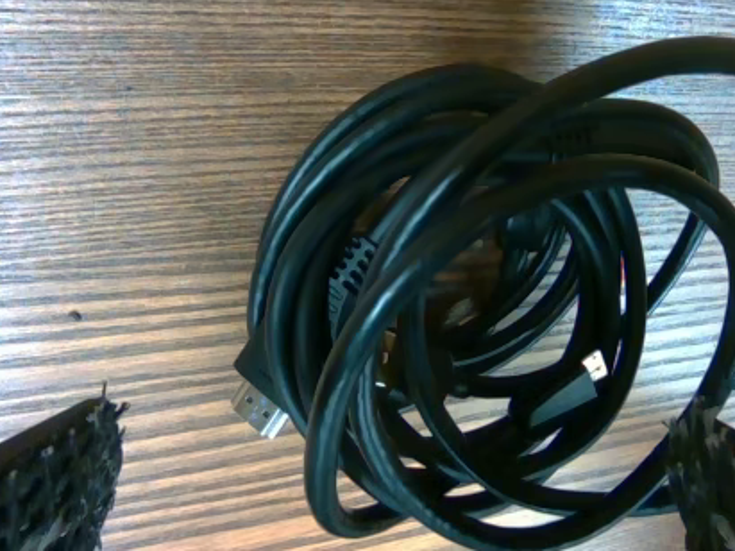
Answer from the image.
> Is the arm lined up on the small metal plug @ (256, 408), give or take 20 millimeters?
No.
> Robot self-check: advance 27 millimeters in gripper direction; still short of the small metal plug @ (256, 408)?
Yes.
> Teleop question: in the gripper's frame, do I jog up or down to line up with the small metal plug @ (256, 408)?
Down.
